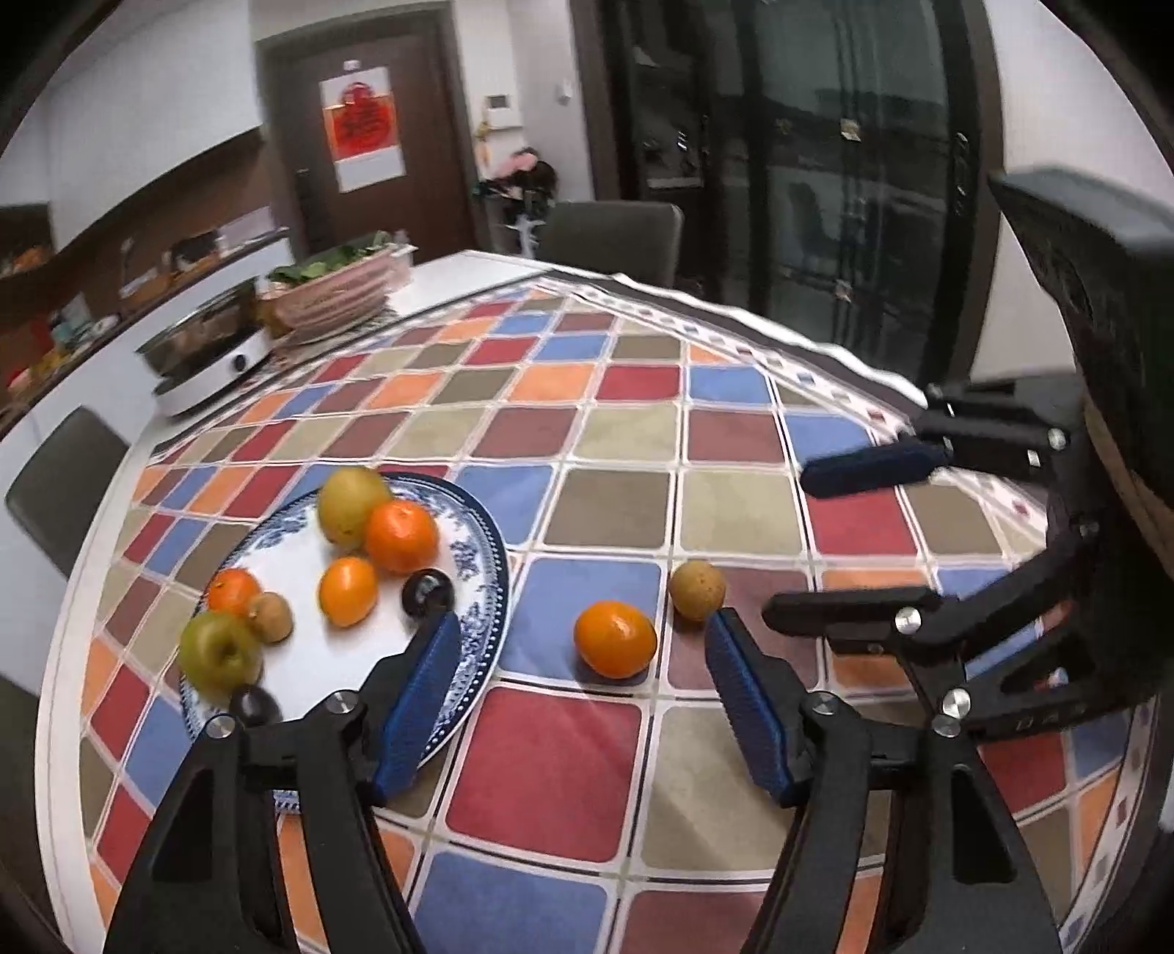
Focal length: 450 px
What is the distance between the orange seen at <613, 634> and the blue-and-white plate seen at <287, 551>, measured point to point?
Answer:
0.219 m
The orange seen at <613, 634> width?
Answer:
0.033 m
Now determine: the orange seen at <613, 634> or the blue-and-white plate, which is farther from the camera?
Answer:
the blue-and-white plate
